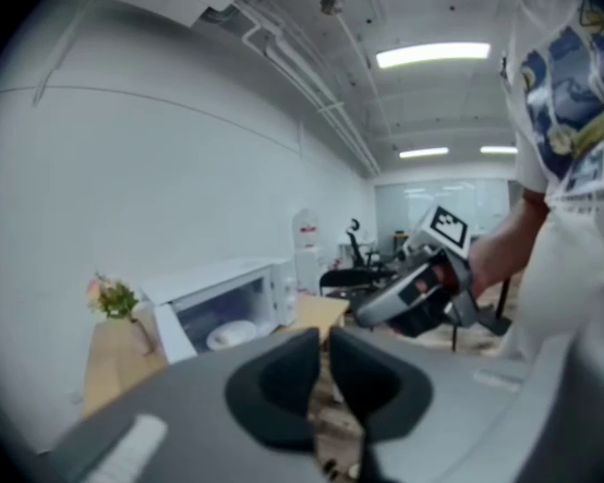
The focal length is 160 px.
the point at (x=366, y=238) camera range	3.11m
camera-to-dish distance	0.44m
